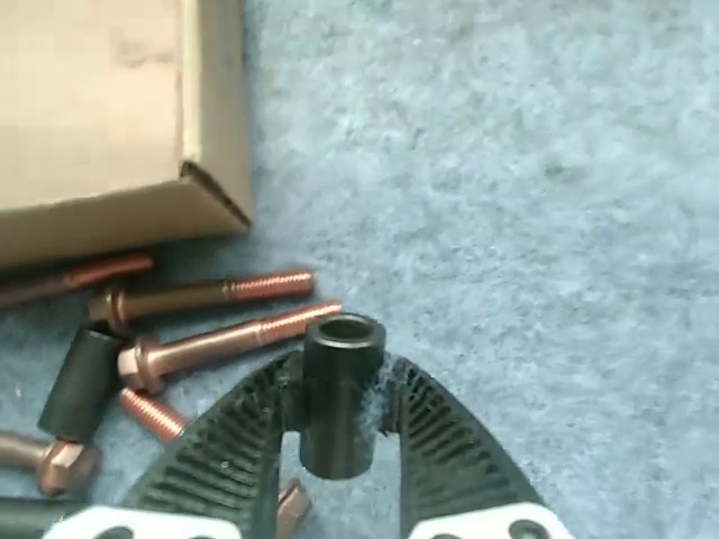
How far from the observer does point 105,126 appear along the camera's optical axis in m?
0.193

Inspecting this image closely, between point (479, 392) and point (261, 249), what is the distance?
9.1cm

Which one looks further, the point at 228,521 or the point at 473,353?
the point at 473,353

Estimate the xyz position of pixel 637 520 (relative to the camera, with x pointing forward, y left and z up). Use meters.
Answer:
(0.159, -0.083, -0.079)

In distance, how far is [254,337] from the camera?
0.169 m

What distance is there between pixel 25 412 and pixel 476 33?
8.45 inches

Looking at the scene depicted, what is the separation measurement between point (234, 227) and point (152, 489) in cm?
11.0

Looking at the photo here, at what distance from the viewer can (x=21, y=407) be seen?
0.180m

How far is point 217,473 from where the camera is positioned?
0.085 meters

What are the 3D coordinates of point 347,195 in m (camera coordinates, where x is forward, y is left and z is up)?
(0.184, 0.009, 0.027)

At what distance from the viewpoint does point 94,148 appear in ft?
0.630

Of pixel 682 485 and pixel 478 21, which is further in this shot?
pixel 478 21

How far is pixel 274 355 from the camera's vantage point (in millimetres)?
176

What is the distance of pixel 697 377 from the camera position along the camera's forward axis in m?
0.165

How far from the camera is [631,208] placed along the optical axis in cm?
17.6

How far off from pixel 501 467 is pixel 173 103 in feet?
0.568

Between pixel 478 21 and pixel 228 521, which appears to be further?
pixel 478 21

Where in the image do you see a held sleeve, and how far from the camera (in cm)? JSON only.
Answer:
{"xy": [337, 403], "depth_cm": 11.1}
